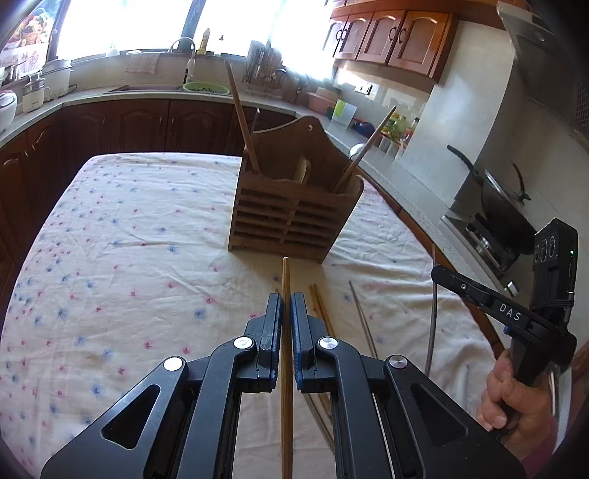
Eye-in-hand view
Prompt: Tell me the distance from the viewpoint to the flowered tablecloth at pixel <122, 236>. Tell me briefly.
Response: It's roughly 25.5 cm from the lens.

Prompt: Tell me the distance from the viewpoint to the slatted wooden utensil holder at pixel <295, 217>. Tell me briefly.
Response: It's roughly 27.9 cm from the lens.

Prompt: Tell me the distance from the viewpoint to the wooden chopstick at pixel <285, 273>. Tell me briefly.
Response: It's roughly 14.2 cm from the lens.

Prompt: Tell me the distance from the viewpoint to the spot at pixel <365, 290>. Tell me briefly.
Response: It's roughly 32.2 cm from the lens.

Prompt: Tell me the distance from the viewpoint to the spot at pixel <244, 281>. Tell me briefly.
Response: It's roughly 27.1 cm from the lens.

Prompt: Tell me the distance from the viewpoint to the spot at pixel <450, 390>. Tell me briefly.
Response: It's roughly 20.8 cm from the lens.

